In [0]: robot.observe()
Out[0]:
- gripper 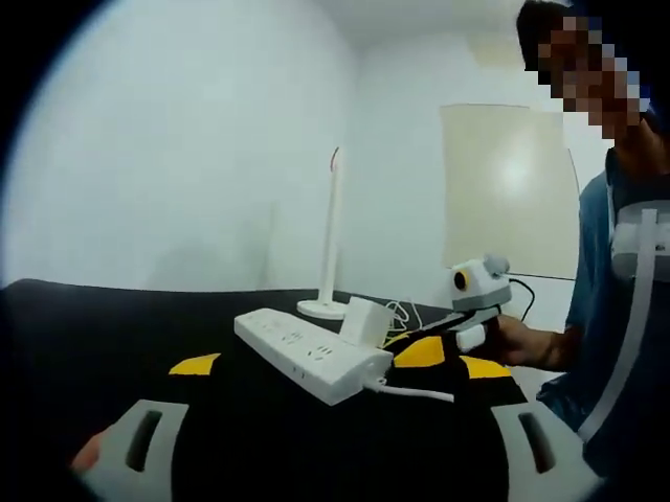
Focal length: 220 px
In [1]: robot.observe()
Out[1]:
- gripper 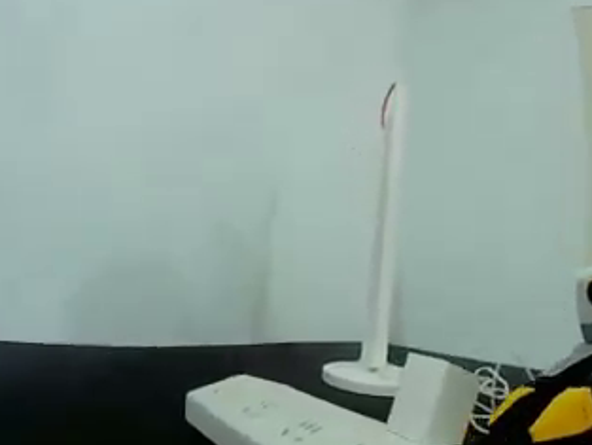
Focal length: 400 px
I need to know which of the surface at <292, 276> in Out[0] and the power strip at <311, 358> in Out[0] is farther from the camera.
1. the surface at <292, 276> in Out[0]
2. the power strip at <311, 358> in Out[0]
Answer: 1
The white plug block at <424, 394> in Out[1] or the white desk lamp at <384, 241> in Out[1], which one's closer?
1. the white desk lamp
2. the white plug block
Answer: 2
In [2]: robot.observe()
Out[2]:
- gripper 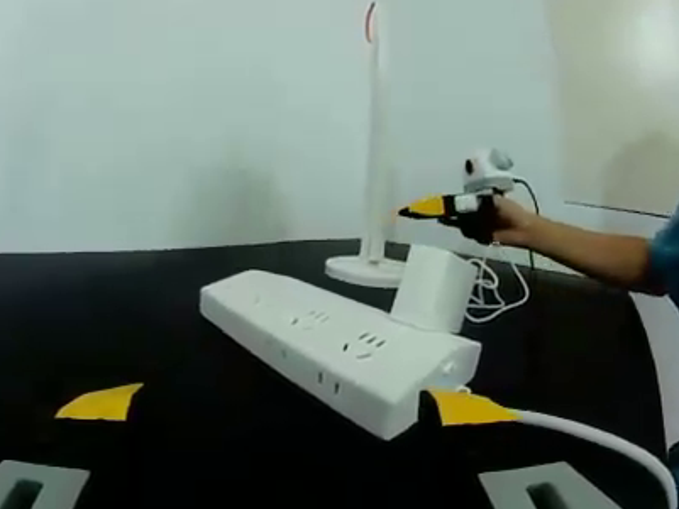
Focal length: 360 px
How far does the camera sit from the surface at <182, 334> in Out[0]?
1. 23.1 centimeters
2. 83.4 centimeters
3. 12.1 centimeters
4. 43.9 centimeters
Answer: 1
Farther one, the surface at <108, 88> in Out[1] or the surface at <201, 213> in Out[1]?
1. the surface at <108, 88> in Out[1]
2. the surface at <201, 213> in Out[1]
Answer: 2
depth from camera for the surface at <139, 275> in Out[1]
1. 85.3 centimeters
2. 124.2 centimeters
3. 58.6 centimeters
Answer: 3
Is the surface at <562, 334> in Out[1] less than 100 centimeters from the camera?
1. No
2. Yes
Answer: 2
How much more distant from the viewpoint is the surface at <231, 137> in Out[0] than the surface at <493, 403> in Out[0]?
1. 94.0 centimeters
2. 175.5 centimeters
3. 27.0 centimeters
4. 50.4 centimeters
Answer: 4
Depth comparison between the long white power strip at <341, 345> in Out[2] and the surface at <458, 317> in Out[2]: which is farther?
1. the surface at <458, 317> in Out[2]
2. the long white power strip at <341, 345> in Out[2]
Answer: 1
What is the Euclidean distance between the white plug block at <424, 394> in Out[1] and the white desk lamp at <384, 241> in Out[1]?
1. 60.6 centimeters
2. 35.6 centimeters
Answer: 2
